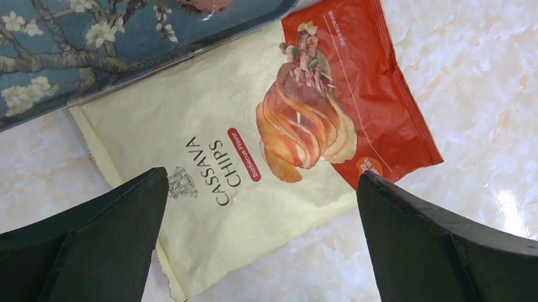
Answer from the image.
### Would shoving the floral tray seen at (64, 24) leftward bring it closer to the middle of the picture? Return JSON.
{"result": "no"}

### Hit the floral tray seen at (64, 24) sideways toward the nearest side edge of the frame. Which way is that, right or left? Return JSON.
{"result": "left"}

